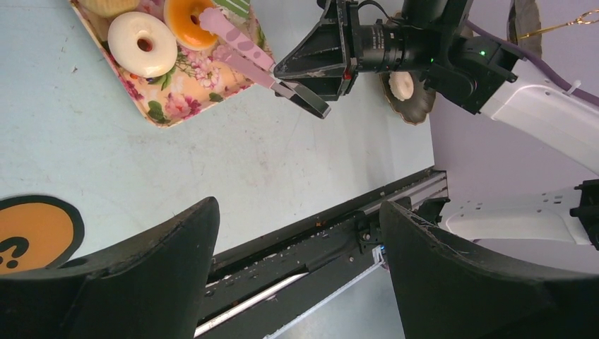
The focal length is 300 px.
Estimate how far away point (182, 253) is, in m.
0.104
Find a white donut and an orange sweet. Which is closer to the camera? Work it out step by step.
White donut: pixel (135, 27), depth ≈ 31.8 cm
Orange sweet: pixel (196, 39), depth ≈ 36.0 cm
Compare the depths: 31.8 < 36.0
Closer to the camera: white donut
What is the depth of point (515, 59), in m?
0.331
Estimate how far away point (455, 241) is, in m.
0.091
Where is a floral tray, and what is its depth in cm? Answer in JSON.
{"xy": [171, 97], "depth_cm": 37.4}
